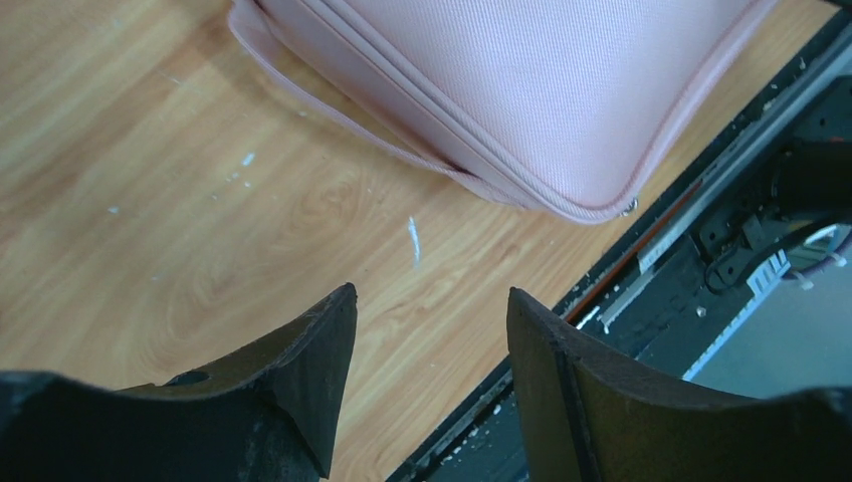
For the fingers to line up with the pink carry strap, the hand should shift 9cm left.
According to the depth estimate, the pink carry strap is 23cm from the camera.
